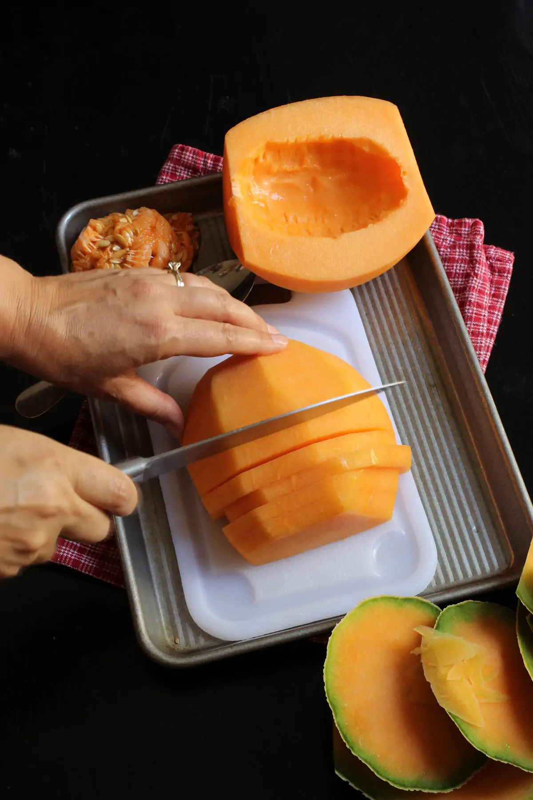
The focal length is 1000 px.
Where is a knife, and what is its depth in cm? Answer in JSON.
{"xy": [239, 436], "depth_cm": 68.1}
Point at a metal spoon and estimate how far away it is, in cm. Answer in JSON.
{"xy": [214, 273], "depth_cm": 79.0}
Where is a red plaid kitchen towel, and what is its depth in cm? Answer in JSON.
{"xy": [465, 282], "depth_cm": 82.1}
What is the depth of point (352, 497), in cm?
69.5
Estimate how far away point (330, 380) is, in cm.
72.7
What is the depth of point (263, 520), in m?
0.697
